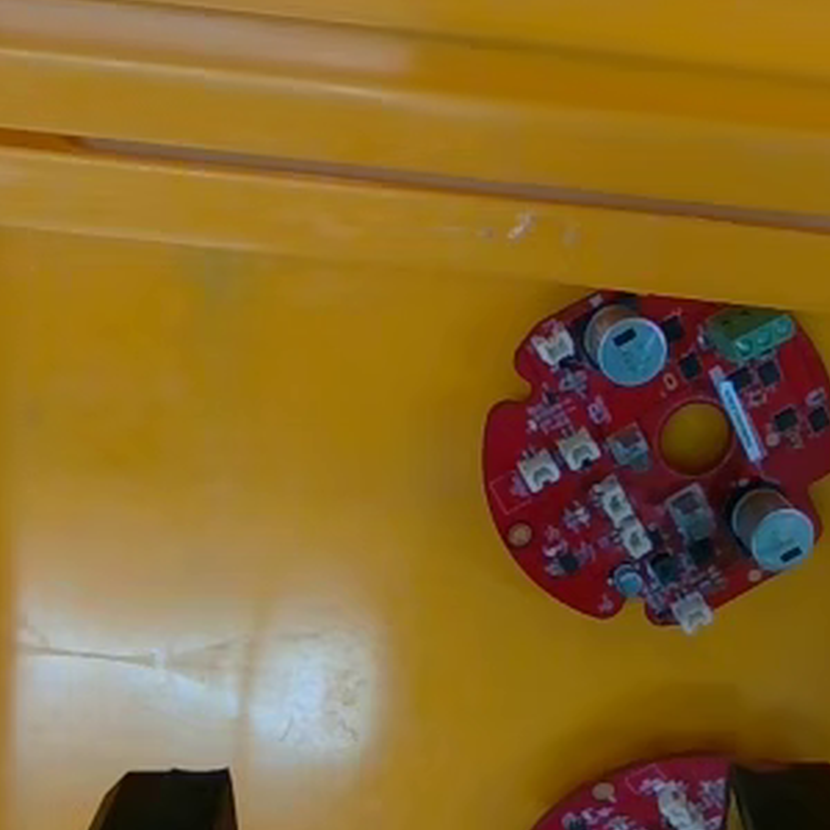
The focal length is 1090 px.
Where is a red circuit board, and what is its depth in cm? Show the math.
Pixel: (789, 405)
Opposite edges: (484, 438), (817, 479)
Apparent span = √((817 − 484)² + (479 − 438)²) = 336 px
Actual span ≈ 8.7 cm
Depth = focal length × actual span ÷ apparent span = 1090 × 8.7 ÷ 336 = 28.2 cm
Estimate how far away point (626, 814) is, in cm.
29.5
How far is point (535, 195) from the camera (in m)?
0.197
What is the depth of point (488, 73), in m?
0.225
